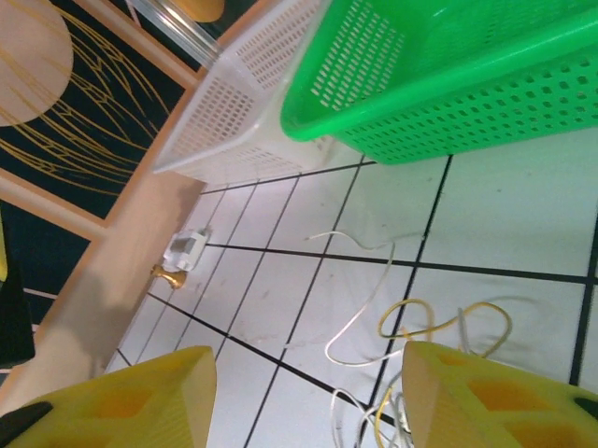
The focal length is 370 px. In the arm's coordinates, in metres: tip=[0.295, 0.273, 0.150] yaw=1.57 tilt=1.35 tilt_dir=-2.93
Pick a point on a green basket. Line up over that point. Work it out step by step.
Green basket: pixel (402, 102)
Going straight down, the gripper lands: below the image
Offset right in the image ≈ 0.039 m
Offset up in the image ≈ 0.147 m
Image right, in the arm's axes = (cos(yaw), sin(yaw)) = (cos(1.57), sin(1.57)) = (0.001, 1.000)
Image up, in the arm's axes = (-sin(yaw), cos(yaw)) = (-1.000, 0.001)
Move = offset right × image right + offset up × image up = 0.039 × (0.001, 1.000) + 0.147 × (-1.000, 0.001) = (-0.147, 0.039) m
Target = tip + move = (0.295, 0.273) + (-0.147, 0.039) = (0.148, 0.312) m
Length of the move = √((-0.147)² + 0.039²) = 0.152 m
Lined up to begin with (within 0.02 m)? 0.152 ≥ 0.02, so no
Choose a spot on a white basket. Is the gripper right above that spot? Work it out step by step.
White basket: pixel (202, 153)
Going straight down, the gripper lands: below the image
Offset right in the image ≈ -0.169 m
Offset up in the image ≈ 0.306 m
Image right, in the arm's axes = (cos(yaw), sin(yaw)) = (cos(1.57), sin(1.57)) = (0.001, 1.000)
Image up, in the arm's axes = (-sin(yaw), cos(yaw)) = (-1.000, 0.001)
Move = offset right × image right + offset up × image up = -0.169 × (0.001, 1.000) + 0.306 × (-1.000, 0.001) = (-0.306, -0.169) m
Target = tip + move = (0.295, 0.273) + (-0.306, -0.169) = (-0.011, 0.104) m
Length of the move = √((-0.306)² + (-0.169)²) = 0.350 m
Lined up (within 0.02 m)? 0.350 ≥ 0.02, so no
